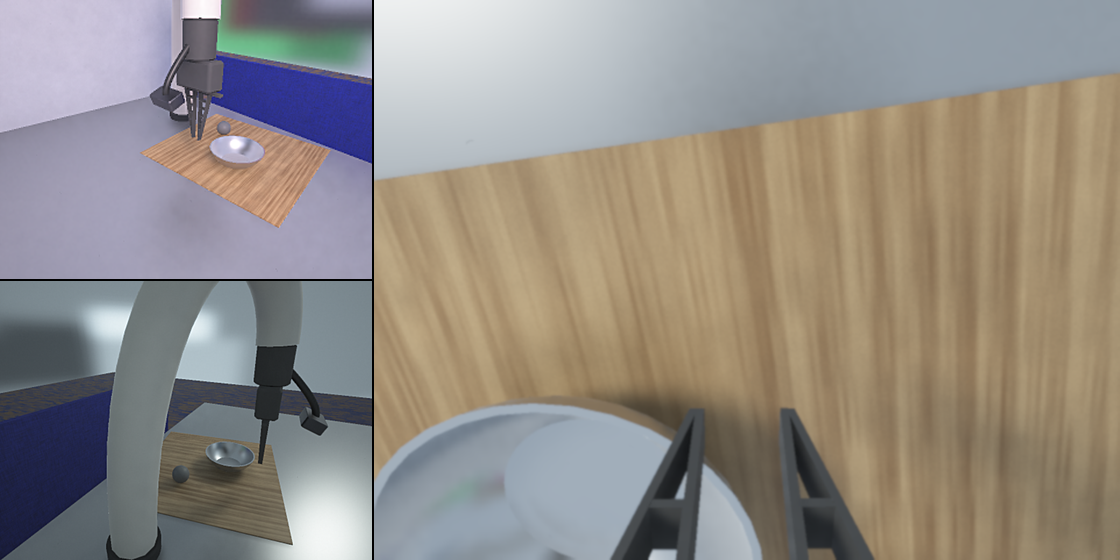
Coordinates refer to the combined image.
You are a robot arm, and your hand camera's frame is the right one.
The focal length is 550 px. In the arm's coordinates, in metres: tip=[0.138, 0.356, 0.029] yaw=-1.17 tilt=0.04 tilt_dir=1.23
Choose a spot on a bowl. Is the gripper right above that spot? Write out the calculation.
Bowl: pixel (540, 487)
Where the gripper would land: (748, 300)
Error right in the picture ≈ -0.081 m
Error up in the picture ≈ -0.080 m
Picture right, in the arm's axes = (cos(yaw), sin(yaw)) = (cos(-1.17), sin(-1.17)) = (0.390, -0.921)
Picture up, in the arm's axes = (-sin(yaw), cos(yaw)) = (0.921, 0.390)
Move = error right × picture right + error up × picture up = -0.081 × (0.390, -0.921) + (-0.080) × (0.921, 0.390) = (-0.105, 0.043) m
New position = tip + move = (0.138, 0.356) + (-0.105, 0.043) = (0.033, 0.399) m
Distance to move = √((-0.105)² + 0.043²) = 0.113 m
Lined up (within 0.02 m)? 0.113 ≥ 0.02, so no
